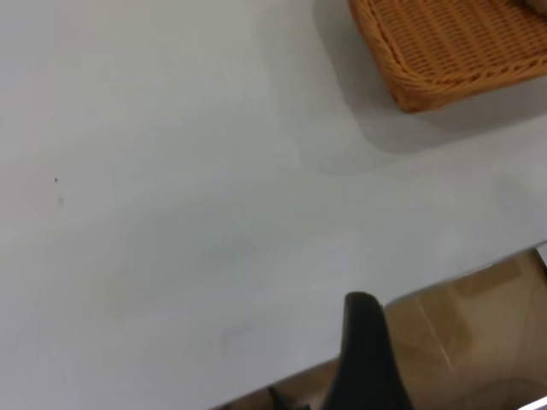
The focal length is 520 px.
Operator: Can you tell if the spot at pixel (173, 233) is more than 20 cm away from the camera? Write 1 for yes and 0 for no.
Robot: 1
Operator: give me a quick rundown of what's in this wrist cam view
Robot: A mostly bare white surface with part of a brown woven basket at the top right. A dark gripper finger sticks up at the bottom, and a brown area shows past the surface's edge at the lower right.
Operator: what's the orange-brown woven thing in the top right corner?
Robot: It's a wicker-style basket, partly cut off by the frame.
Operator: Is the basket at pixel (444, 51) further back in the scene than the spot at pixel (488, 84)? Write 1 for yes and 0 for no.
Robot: 1
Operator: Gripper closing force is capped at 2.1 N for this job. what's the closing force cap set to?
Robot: 2.1 N
